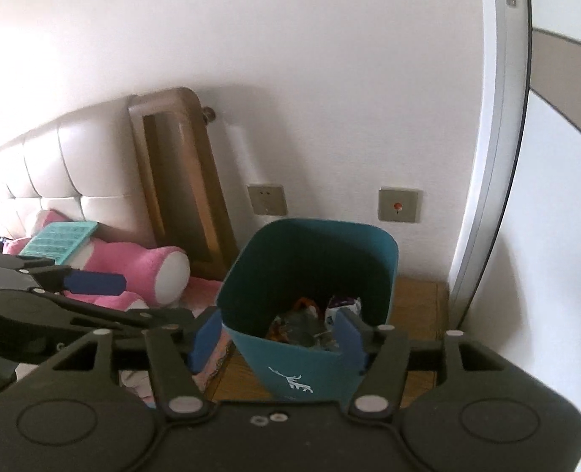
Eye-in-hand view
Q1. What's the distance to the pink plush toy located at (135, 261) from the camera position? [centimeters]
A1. It's about 60.2 cm away.

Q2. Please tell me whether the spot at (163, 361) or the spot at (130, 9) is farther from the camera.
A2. That's the spot at (130, 9).

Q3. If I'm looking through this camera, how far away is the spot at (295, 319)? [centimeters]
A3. 48.8 cm, roughly.

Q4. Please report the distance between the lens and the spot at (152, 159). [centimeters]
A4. Around 56.2 cm.

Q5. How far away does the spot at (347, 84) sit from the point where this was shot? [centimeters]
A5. About 45.9 cm from the camera.

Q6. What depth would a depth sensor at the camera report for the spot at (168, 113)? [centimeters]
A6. 50.7 cm or so.

